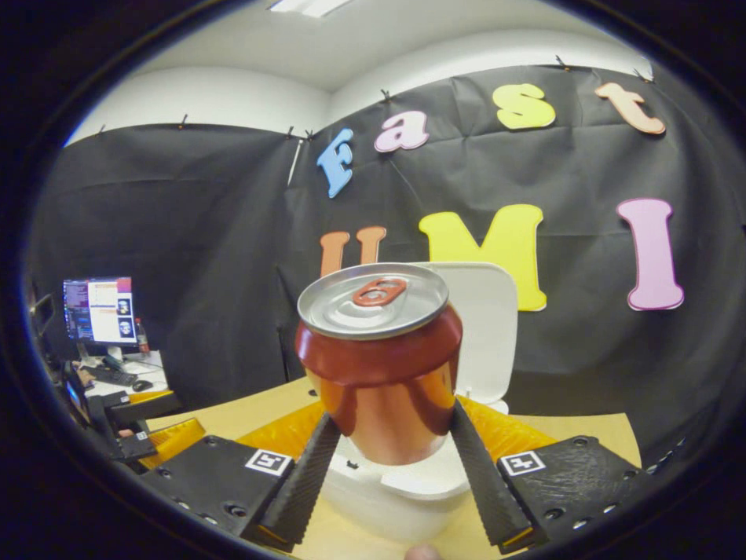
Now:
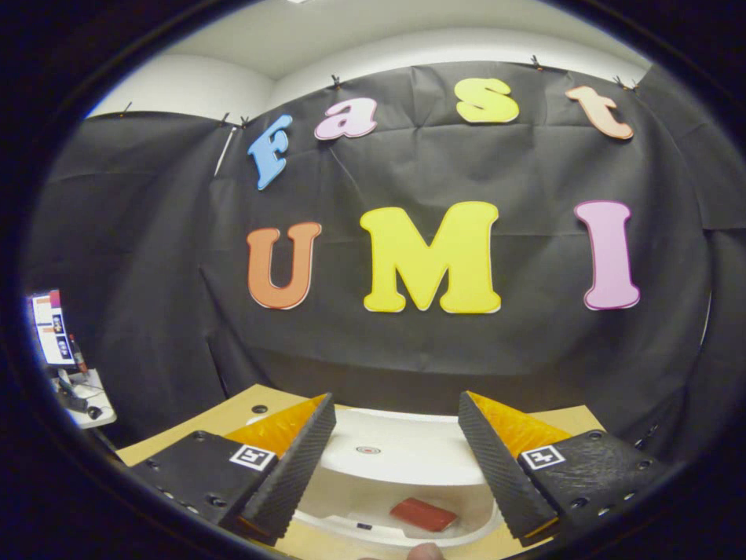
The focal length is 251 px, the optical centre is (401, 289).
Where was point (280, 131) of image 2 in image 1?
[344, 144]
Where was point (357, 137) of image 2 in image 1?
[412, 149]
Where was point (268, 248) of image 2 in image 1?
[339, 249]
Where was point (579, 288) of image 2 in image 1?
[623, 288]
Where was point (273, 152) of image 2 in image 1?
[340, 164]
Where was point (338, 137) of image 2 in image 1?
[396, 149]
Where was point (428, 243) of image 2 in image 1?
[479, 244]
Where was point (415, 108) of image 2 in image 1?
[461, 119]
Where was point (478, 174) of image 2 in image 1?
[524, 178]
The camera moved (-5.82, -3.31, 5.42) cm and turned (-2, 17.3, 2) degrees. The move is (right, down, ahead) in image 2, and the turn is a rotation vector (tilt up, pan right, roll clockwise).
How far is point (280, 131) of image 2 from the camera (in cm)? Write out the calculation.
Match in image 1: (344, 144)
Lens distortion: too large to triangulate
Depth by eye ≈ 71.8 cm
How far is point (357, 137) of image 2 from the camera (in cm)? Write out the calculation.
Match in image 1: (412, 149)
Lens distortion: too large to triangulate
Depth by eye ≈ 63.2 cm
